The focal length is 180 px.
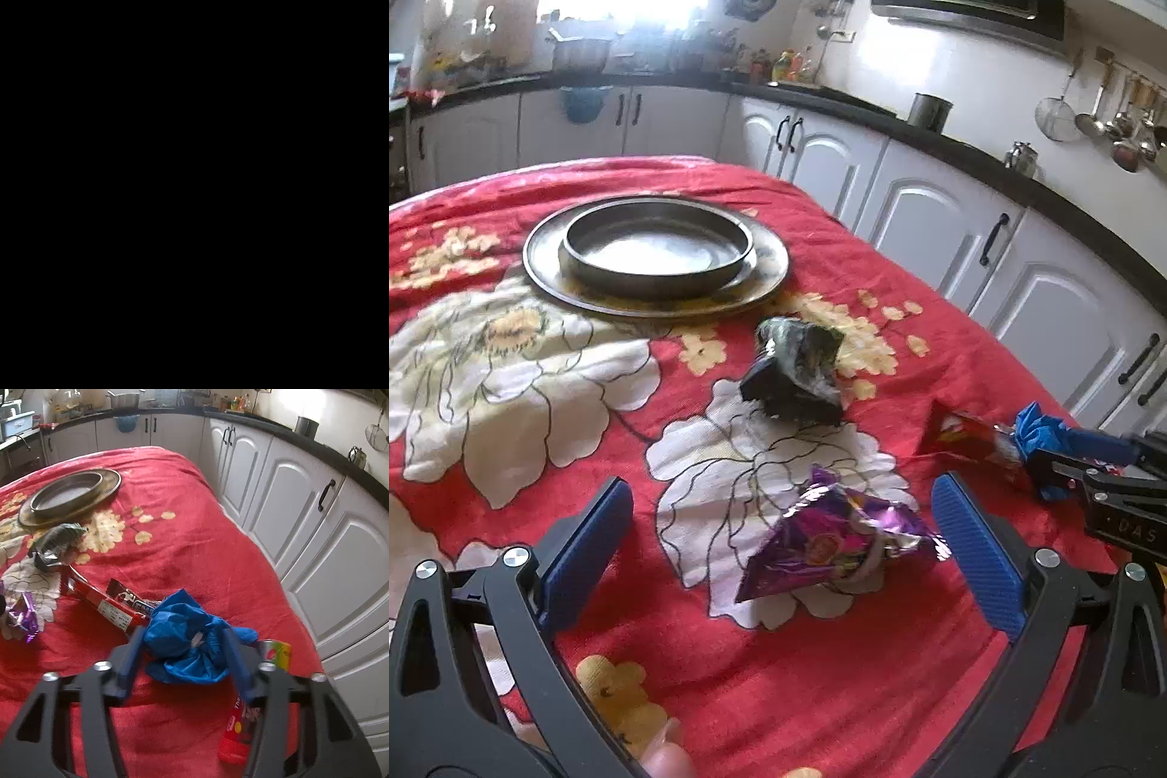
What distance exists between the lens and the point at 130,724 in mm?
94

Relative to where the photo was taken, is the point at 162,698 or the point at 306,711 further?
the point at 162,698

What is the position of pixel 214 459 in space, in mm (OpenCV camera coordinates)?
(153, -898, 1104)

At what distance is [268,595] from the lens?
0.172 meters

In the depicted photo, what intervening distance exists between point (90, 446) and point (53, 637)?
1.488 metres

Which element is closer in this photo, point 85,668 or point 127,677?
point 127,677

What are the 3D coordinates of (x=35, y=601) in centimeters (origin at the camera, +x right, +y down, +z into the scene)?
(-15.5, 1.7, 12.9)

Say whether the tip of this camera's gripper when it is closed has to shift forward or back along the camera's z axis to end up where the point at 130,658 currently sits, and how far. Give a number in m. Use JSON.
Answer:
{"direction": "back", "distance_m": 0.049}

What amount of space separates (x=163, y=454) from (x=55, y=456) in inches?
50.17

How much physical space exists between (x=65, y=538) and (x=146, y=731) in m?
0.200

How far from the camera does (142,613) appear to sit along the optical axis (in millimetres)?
134

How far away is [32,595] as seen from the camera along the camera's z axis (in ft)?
0.434

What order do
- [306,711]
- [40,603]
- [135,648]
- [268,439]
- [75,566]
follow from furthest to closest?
[268,439] → [75,566] → [40,603] → [135,648] → [306,711]

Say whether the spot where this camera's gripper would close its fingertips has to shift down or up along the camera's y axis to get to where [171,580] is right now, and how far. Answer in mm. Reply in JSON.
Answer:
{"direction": "up", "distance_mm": 41}

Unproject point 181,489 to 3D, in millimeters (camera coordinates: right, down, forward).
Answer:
(-18, -147, 261)

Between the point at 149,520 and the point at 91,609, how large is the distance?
0.407ft

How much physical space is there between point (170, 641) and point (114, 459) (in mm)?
438

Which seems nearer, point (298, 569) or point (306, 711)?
point (306, 711)

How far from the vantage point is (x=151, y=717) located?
9.9 centimetres

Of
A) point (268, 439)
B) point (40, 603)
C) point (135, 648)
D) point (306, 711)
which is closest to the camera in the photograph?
point (306, 711)

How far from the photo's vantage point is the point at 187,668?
10.6 cm

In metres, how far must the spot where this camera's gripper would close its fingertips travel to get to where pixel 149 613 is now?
0.033

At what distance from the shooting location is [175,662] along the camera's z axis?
0.110 m

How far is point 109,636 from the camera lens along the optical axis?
0.421 ft

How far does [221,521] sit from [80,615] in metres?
0.194

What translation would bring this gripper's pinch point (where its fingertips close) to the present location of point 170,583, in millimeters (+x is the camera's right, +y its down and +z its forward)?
(-16, -38, 35)

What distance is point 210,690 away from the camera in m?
0.116
